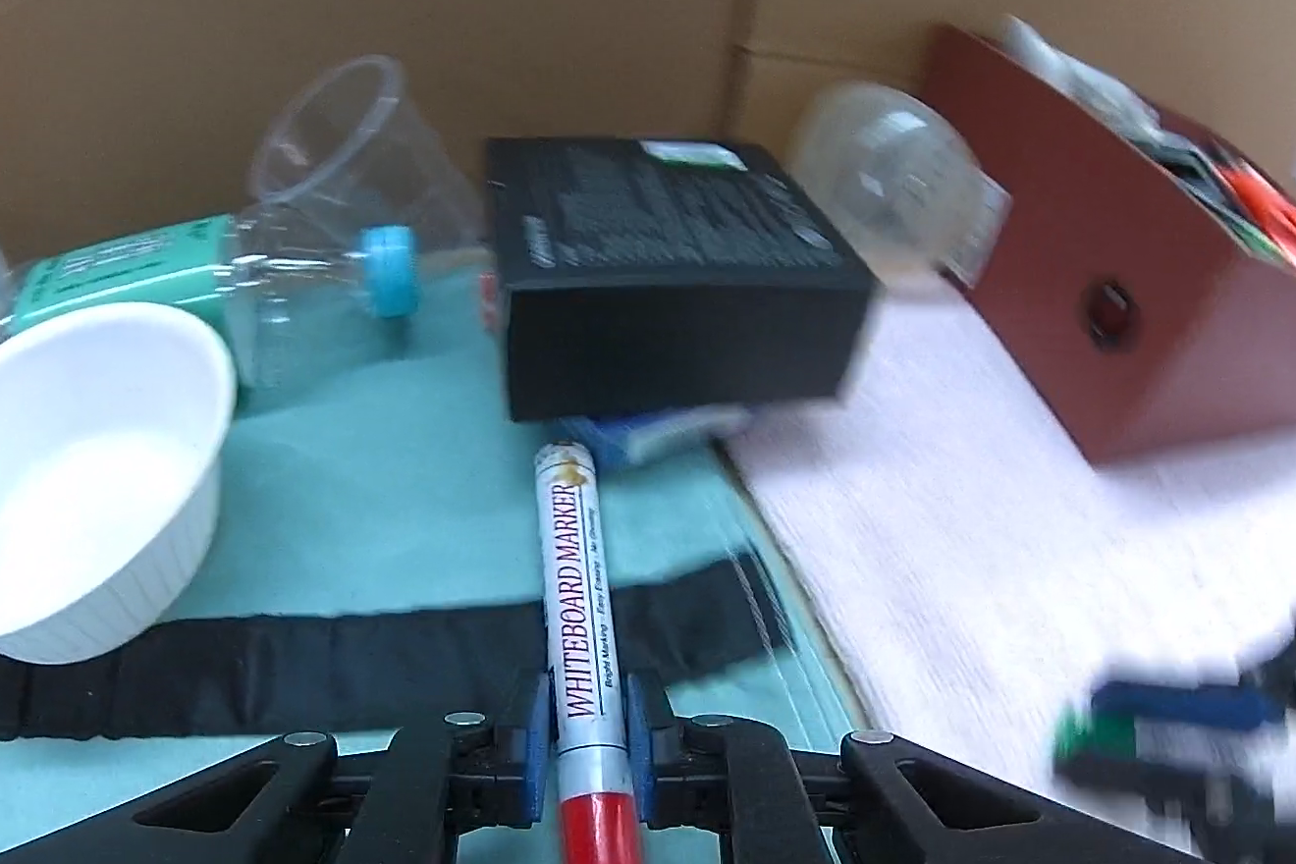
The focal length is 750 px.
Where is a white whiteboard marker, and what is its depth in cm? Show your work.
Position in the image: (580, 594)
Edge pixels: (548, 669), (618, 664)
Span in the image = √((618 − 548)² + (669 − 664)²) = 70 px
True span ≈ 1.4 cm
Depth = focal length × true span ÷ span in the image = 750 × 1.4 ÷ 70 = 15.0 cm
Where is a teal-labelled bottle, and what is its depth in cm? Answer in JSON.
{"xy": [200, 290], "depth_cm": 20.0}
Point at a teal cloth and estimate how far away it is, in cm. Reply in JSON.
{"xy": [377, 525], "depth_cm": 20.3}
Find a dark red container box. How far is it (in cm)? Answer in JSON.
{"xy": [1143, 241], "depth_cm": 18.9}
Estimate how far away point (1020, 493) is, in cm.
22.8
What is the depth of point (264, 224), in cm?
21.9
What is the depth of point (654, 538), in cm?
20.4
